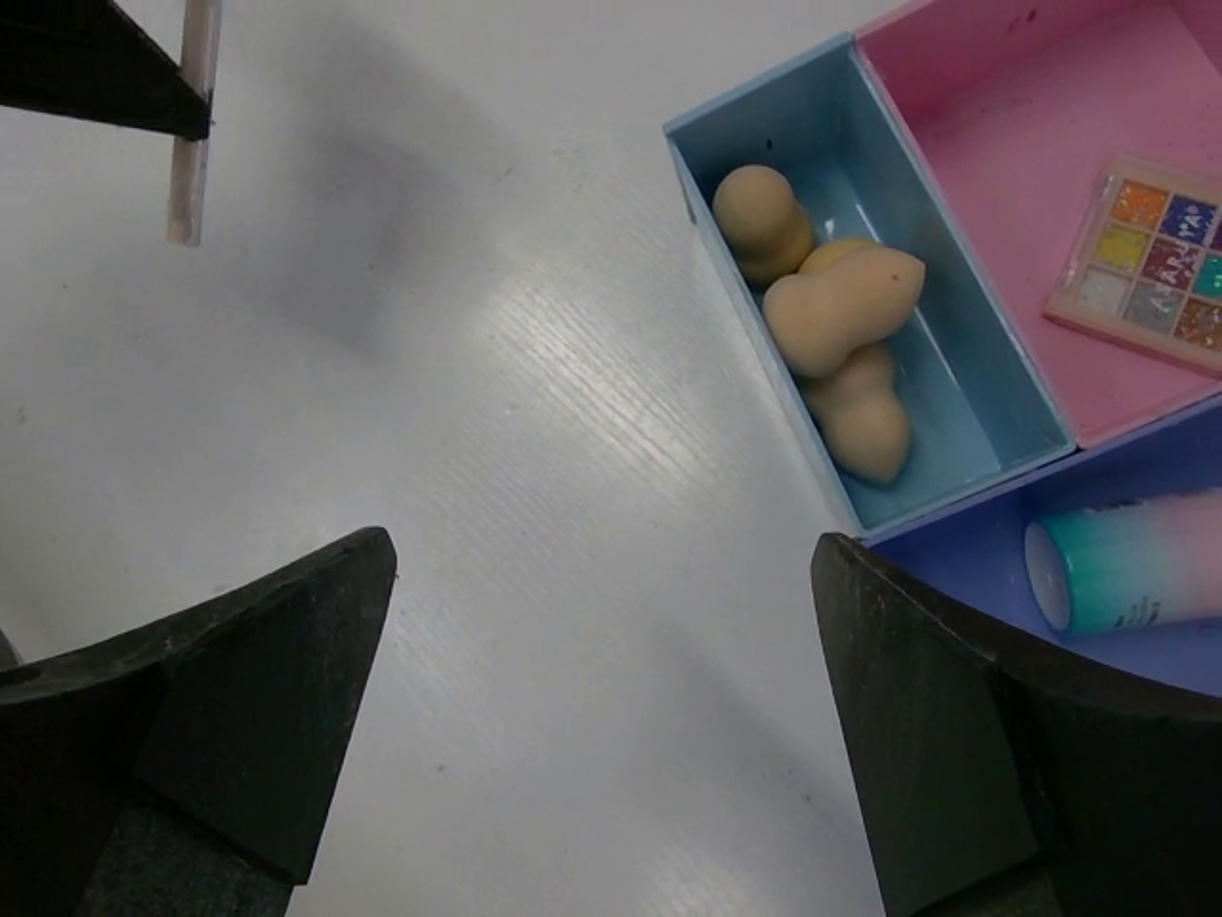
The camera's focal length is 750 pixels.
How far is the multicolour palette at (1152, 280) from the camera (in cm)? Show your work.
Actual size ≈ 7.3 cm
Edge pixels: (1131, 346), (1188, 175)
Size in pixels = √((1188 - 1131)² + (346 - 175)²) = 180 px
Depth = focal length · actual size / size in pixels = 750 · 7.3 / 180 = 30.4 cm
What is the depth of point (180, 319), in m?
0.400
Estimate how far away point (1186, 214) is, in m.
0.294
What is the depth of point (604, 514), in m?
0.338
